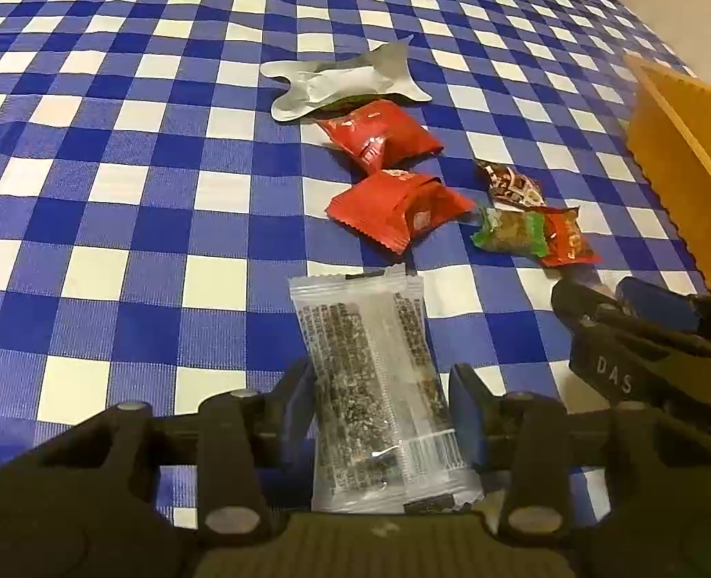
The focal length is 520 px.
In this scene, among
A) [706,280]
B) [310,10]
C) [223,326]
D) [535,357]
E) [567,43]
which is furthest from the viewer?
[567,43]

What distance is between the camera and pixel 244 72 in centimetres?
31.3

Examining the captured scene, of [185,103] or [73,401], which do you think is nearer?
[73,401]

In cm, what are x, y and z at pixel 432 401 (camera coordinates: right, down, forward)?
(2.2, 3.3, 14.8)

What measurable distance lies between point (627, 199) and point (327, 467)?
0.949ft

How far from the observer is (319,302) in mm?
169

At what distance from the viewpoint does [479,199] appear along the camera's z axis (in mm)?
284

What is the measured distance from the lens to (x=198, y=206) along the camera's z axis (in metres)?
0.241

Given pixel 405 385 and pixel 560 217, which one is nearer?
pixel 405 385

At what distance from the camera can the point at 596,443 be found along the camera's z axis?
89 mm

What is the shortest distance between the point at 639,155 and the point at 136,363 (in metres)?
0.358

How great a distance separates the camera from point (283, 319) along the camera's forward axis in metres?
0.216

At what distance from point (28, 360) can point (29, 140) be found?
13.6cm

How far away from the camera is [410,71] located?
35.3 centimetres

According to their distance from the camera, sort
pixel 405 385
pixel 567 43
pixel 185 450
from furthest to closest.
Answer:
pixel 567 43 > pixel 405 385 > pixel 185 450

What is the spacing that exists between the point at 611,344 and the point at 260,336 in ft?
0.442

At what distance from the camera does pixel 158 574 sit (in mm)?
51

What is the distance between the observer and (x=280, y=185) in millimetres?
261

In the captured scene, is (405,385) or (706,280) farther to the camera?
(706,280)

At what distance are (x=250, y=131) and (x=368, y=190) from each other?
0.282 feet

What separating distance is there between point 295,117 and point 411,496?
22.6 cm

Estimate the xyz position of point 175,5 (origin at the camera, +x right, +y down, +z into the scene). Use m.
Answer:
(-0.148, -0.223, 0.350)

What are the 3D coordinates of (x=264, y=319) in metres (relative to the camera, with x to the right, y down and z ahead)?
(-0.038, 0.013, 0.214)
